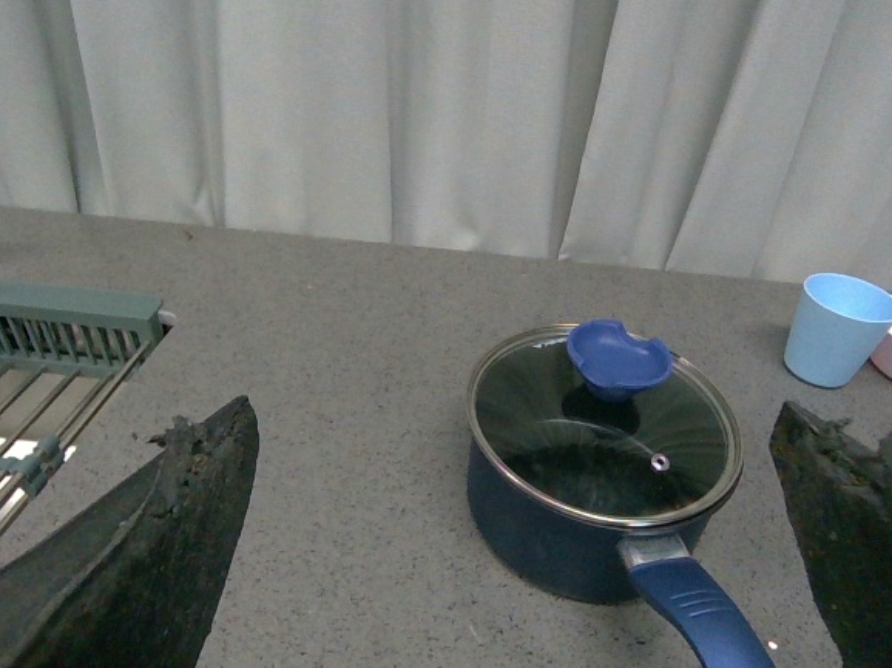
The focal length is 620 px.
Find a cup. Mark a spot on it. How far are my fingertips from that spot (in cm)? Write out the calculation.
Where the fingertips would meet: at (515, 419), depth ≈ 10.2 cm
Cup: at (846, 313), depth ≈ 56.1 cm
Ahead = object depth − fingertip depth = 56.1 − 10.2 = 45.9 cm
Right of the fingertips ≈ 35.1 cm
Down from the fingertips ≈ -1.3 cm
Total distance = √(ahead² + right² + down²) = √(45.9² + 35.1² + (-1.3)²) = 57.8 cm
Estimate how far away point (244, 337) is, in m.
0.570
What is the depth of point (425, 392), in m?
0.519
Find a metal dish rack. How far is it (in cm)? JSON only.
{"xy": [47, 350], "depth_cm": 63.0}
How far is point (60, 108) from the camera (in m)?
0.703
